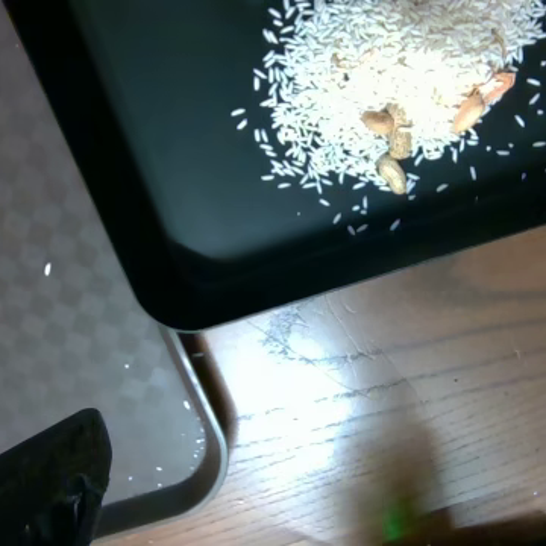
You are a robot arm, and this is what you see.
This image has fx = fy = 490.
In this image, the black tray @ [231, 247] sits on the gripper's left.
In the pointing direction, the distance still to close between the jaws and the black tray @ [231, 247] is 16.7cm.
